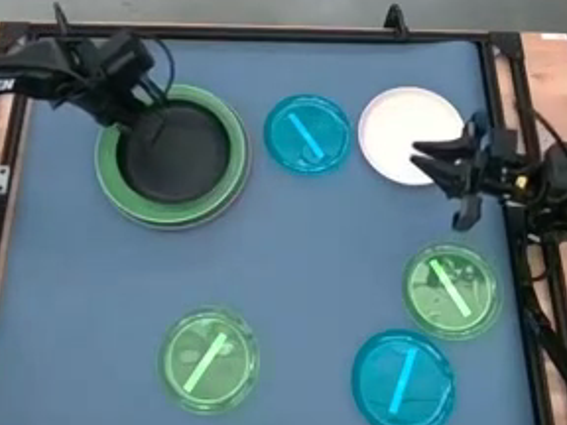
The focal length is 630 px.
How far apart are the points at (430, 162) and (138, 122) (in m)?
0.429
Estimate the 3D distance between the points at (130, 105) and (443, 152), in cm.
47.4
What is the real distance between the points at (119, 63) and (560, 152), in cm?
58.7
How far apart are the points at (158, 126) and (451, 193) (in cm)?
43.4
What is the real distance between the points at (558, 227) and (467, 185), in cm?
17.9
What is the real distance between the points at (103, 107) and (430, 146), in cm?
47.5
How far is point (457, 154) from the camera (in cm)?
89.8
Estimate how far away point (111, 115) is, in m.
0.951
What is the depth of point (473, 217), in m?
0.815
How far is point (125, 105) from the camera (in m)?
0.964
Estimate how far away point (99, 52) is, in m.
0.856
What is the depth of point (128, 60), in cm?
86.2
